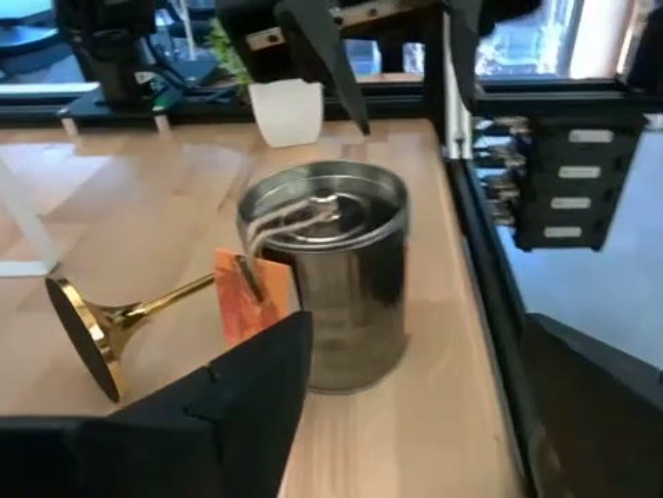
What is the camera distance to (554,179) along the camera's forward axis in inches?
20.26

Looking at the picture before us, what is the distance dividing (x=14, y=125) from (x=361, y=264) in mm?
558

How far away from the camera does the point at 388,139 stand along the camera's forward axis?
0.47 m

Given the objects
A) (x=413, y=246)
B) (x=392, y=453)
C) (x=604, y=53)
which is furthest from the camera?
(x=604, y=53)

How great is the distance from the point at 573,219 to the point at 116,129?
56.0 cm

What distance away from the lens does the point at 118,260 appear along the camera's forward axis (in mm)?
330

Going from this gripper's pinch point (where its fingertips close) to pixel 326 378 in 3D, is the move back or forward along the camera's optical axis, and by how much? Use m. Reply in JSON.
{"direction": "forward", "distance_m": 0.107}

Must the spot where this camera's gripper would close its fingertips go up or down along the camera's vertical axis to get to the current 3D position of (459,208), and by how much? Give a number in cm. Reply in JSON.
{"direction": "up", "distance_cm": 5.3}

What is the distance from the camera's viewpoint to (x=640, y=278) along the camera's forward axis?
143.8 cm

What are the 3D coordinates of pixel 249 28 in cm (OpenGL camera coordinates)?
(-4.6, 12.5, -26.0)

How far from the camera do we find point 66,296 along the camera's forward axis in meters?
0.20

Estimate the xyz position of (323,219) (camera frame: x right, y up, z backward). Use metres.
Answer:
(-0.003, 0.013, -0.193)

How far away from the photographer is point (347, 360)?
208mm

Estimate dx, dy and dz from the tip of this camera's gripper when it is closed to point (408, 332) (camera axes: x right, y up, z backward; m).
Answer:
(0.024, -0.028, -0.146)

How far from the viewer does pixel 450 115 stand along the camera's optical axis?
42.3 centimetres

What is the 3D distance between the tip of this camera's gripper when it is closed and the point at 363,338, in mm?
98

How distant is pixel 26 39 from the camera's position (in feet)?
7.98

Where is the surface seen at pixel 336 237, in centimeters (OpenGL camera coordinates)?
(0.2, 0.5, -18.2)

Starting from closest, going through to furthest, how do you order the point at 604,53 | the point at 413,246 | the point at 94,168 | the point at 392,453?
the point at 392,453, the point at 413,246, the point at 94,168, the point at 604,53

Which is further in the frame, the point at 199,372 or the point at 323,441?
the point at 323,441

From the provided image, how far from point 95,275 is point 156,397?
0.28 meters

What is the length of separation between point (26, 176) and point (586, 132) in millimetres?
581

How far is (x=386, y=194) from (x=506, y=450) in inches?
5.08

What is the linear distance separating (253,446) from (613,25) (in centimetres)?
350.0

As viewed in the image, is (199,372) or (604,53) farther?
(604,53)

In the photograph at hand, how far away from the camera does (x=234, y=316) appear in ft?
0.65

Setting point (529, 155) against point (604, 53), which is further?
point (604, 53)
